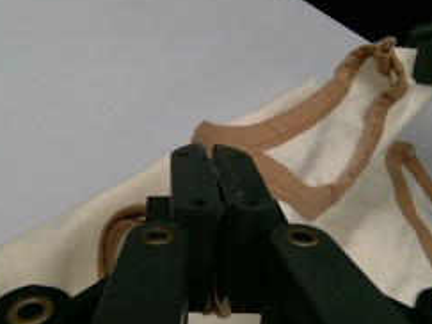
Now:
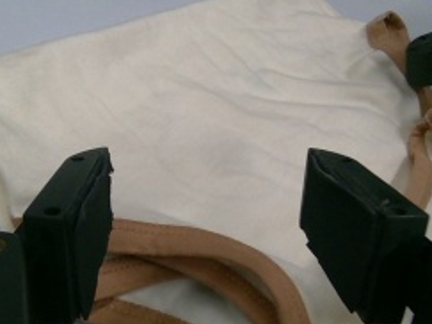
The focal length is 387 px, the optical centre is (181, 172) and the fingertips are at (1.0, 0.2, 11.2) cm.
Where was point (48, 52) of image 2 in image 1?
[80, 215]
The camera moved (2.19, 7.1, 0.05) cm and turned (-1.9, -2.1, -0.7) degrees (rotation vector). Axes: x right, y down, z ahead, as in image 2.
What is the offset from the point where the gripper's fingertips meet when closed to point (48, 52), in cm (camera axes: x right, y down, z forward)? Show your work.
Same point in image 1: (80, 215)
Lens distortion: small
With the camera's turn undone = (80, 215) rotated by (1.9, 2.1, 0.7) degrees = (95, 201)
Disparity in y = 201 - 52 = 149 px
Pixels from centre = 201 - 172 = 29 px
Depth = (focal length · move down - pixels from centre · move ahead) / disparity = (387 · 7.1 - 29 · 0.05) / 149 = (2747.7 - 1.45) / 149 = 2746.25 / 149 = 18.4 cm
Right of the camera = (x - centre x) · depth / focal length = (48 - 181) · 18.4 / 387 = -6.3 cm
Down from the camera = (y - centre y) · depth / focal length = (52 - 172) · 18.4 / 387 = -5.7 cm
Offset = (right, down, depth) - fingertips = (-6.3, -5.7, 18.4) - (1.0, 0.2, 11.2) = (-7.3, -5.9, 7.2) cm
Between the fingers? no
